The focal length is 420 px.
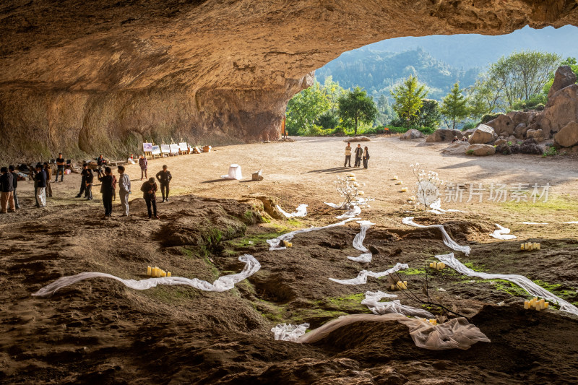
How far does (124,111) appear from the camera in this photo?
92.9 ft

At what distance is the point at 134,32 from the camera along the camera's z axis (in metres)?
16.3

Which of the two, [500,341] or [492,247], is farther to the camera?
[492,247]

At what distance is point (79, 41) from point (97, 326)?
46.1 feet

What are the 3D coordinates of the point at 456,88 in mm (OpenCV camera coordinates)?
(22110, -13753, 55625)

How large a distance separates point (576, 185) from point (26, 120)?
27.6 m

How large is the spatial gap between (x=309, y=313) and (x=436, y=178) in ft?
42.1

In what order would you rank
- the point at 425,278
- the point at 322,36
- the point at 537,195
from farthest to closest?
the point at 322,36
the point at 537,195
the point at 425,278

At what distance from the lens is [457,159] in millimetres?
29094

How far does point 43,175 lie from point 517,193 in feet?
61.4

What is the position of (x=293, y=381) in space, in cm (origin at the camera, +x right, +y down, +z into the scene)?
(4, 180, 400)

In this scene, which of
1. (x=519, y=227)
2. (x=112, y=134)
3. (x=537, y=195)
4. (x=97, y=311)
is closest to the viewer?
(x=97, y=311)

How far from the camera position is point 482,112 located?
65.1 meters

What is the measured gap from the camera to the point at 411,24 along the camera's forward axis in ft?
54.7

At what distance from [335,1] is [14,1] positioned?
34.7ft

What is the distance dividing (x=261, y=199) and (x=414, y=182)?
9.23m

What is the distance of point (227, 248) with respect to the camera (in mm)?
10875

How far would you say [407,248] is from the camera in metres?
11.2

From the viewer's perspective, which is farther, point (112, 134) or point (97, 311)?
point (112, 134)

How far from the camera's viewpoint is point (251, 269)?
9.36m

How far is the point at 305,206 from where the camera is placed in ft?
54.3

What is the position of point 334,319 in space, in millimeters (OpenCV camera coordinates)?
(698, 1964, 6500)

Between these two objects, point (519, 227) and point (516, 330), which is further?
point (519, 227)
